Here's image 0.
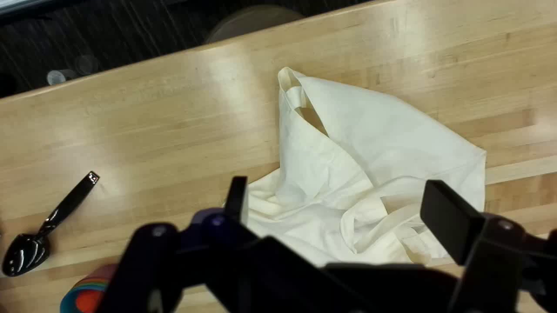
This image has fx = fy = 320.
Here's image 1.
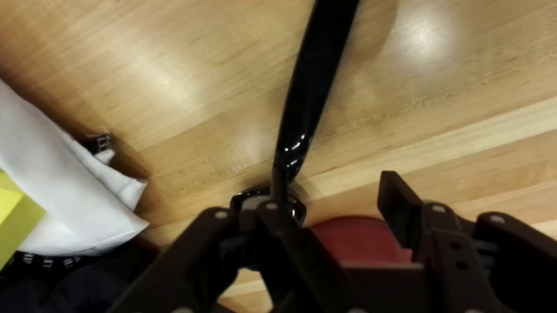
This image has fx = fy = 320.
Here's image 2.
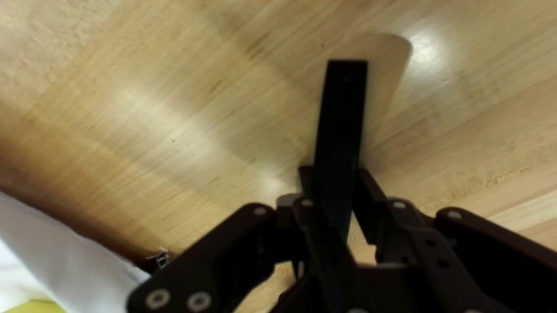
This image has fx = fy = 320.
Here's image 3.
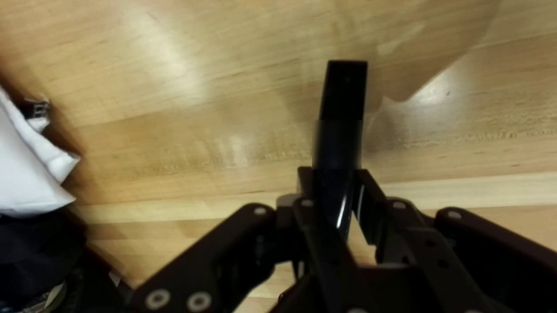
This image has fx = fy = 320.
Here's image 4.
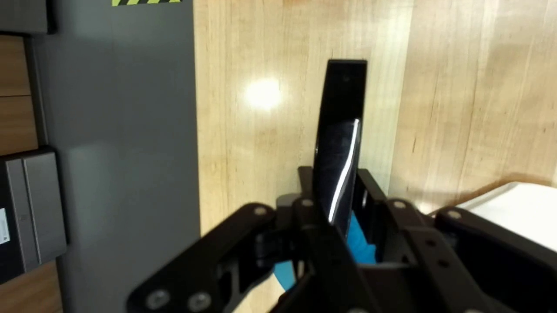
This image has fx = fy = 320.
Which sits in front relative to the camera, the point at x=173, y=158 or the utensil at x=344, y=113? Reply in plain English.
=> The utensil at x=344, y=113 is closer.
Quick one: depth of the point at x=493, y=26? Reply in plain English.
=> The point at x=493, y=26 sits about 218 mm away.
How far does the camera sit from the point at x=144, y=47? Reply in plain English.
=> The point at x=144, y=47 sits about 1656 mm away.
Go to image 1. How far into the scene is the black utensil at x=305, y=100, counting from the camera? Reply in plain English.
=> 172 mm.
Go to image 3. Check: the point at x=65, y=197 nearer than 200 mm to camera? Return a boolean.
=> False
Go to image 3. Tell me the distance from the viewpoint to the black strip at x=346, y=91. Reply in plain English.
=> 142 mm, roughly.
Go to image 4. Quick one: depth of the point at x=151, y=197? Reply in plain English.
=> Close to 1871 mm.
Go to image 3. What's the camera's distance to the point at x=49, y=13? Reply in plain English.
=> Depth: 173 mm.
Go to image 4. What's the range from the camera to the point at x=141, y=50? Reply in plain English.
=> About 1670 mm.
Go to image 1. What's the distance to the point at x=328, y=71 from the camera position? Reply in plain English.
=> Its depth is about 163 mm.
